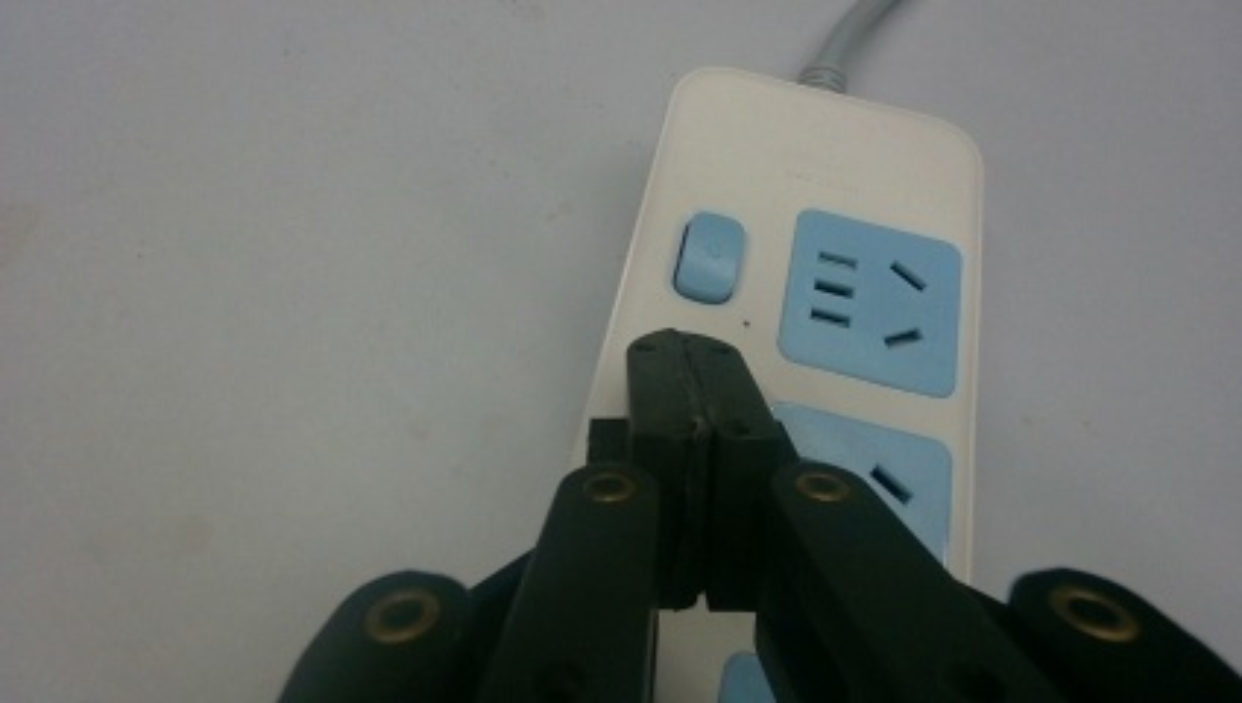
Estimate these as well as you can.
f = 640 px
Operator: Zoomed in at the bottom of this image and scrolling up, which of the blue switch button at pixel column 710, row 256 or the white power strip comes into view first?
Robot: The blue switch button.
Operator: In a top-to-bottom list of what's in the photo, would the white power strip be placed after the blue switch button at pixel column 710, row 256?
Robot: No.
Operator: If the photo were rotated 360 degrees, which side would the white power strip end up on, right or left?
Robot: Right.
